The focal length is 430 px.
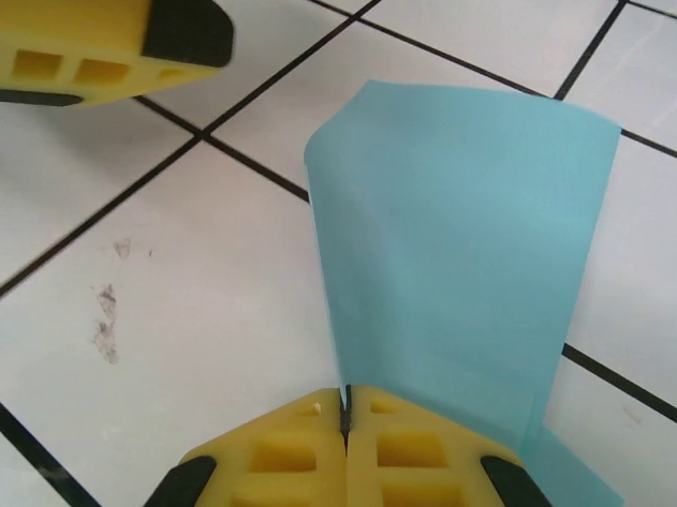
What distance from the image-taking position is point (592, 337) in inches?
4.77

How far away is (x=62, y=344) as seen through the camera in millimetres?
115

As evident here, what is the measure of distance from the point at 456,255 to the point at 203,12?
95mm

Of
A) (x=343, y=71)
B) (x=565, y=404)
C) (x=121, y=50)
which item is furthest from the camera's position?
(x=343, y=71)

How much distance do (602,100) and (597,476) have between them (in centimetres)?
14.8

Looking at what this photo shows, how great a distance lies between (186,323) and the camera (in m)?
0.12

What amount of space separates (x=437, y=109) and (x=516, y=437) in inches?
4.69

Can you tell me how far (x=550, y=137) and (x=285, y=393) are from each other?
13.2 centimetres

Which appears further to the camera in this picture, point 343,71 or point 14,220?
point 343,71

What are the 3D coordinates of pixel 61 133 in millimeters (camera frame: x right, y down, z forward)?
(-103, -45, 157)

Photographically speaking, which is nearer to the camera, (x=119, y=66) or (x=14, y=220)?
(x=119, y=66)

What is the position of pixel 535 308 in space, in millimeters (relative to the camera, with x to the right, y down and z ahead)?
(57, 16, 121)

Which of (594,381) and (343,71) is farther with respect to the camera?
(343,71)

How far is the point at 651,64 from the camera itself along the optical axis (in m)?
0.19

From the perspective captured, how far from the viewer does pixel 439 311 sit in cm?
12.0

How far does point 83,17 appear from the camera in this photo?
8.4cm

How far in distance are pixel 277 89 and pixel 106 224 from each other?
3.35 inches

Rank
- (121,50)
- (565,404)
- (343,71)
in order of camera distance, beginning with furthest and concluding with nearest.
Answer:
1. (343,71)
2. (565,404)
3. (121,50)

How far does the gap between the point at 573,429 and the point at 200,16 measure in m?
0.14

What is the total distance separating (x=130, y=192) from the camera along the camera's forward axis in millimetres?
143

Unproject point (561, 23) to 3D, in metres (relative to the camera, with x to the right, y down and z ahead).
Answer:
(0.109, -0.113, 0.206)

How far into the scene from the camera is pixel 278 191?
145 millimetres

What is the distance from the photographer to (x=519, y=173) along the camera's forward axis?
147 mm
